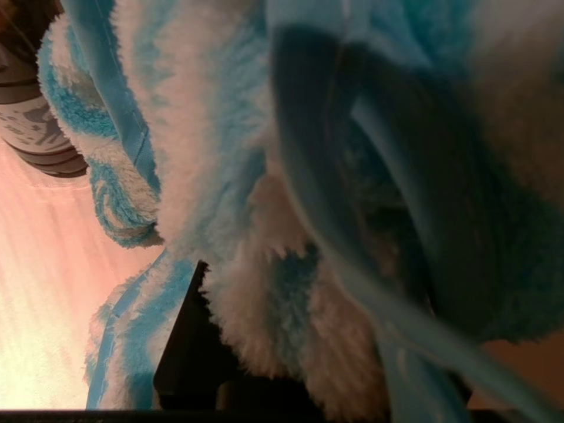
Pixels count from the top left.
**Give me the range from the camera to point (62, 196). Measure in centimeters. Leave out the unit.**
27.6

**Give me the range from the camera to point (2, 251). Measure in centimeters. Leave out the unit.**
25.4

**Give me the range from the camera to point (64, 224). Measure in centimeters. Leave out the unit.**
26.9

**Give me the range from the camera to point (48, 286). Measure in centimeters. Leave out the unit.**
25.2

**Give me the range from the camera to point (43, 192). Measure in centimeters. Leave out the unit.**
27.4

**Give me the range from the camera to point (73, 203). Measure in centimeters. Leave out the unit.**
27.5

